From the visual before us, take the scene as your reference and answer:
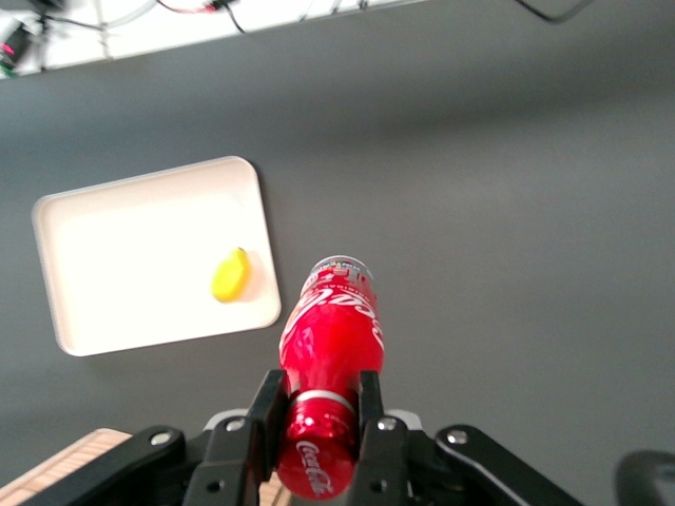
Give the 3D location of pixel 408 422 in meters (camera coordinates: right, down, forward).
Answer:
(0.018, 0.046, 0.110)

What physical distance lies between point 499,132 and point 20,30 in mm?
772

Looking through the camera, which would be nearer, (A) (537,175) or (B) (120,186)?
(A) (537,175)

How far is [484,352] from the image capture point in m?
0.604

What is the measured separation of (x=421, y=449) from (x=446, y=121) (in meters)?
0.573

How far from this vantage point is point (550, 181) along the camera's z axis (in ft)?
1.938

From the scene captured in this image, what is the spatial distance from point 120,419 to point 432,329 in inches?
20.56

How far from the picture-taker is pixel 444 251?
1.987 ft

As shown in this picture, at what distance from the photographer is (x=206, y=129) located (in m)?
0.632

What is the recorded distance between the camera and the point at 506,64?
59.2 centimetres

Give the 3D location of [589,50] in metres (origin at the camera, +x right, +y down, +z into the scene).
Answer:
(0.357, -0.295, 0.582)

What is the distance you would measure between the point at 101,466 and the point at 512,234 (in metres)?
0.595

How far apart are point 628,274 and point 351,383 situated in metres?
0.603

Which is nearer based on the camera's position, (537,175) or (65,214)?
(537,175)

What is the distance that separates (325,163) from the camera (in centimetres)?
61.8

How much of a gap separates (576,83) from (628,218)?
210 millimetres

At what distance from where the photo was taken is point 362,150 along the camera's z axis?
24.13 inches

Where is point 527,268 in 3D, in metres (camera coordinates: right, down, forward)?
(0.273, 0.022, 0.596)

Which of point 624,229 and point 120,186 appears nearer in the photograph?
point 624,229

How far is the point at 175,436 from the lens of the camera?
0.342 ft

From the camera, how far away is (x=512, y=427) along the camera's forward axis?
0.603 meters
